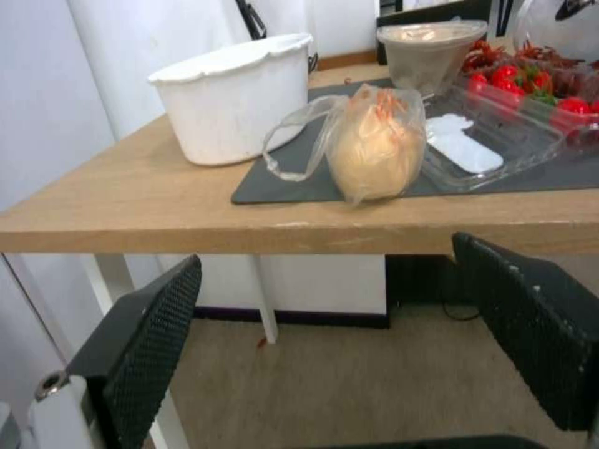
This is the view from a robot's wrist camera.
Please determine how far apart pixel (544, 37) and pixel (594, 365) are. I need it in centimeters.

53 cm.

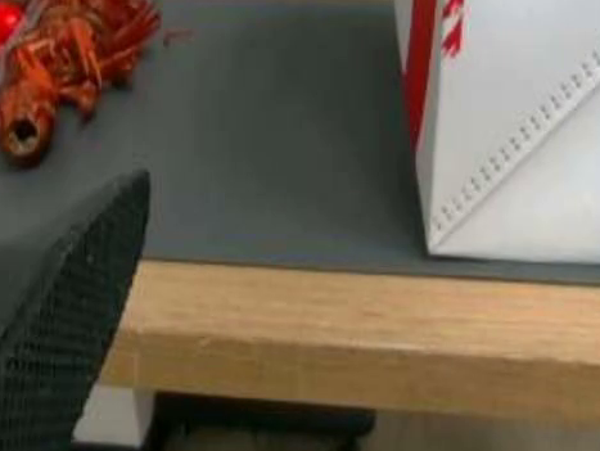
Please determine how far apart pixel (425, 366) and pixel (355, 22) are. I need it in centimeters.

37 cm.

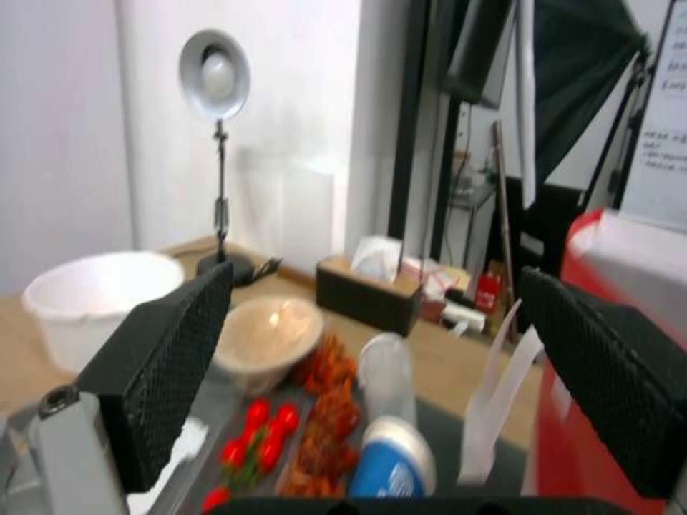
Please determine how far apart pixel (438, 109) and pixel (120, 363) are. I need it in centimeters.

126 cm.

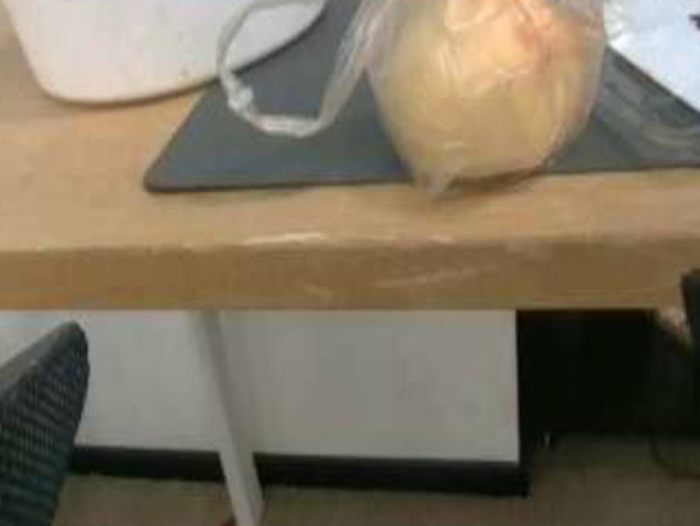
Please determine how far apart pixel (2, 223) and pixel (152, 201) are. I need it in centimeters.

7 cm.

